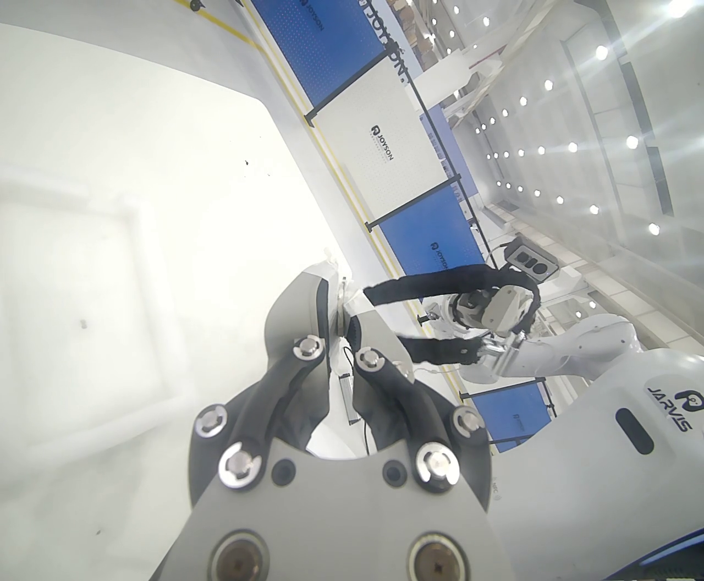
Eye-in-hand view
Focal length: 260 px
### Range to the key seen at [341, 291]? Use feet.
approx. 0.4 feet

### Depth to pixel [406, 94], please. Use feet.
approx. 8.3 feet

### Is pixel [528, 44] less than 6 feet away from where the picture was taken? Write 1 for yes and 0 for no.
0

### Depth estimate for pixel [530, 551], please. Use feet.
approx. 1.1 feet

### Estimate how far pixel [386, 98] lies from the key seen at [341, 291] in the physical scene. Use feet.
approx. 10.4 feet

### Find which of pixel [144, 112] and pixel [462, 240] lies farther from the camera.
pixel [462, 240]

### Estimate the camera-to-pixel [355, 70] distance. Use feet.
approx. 8.4 feet

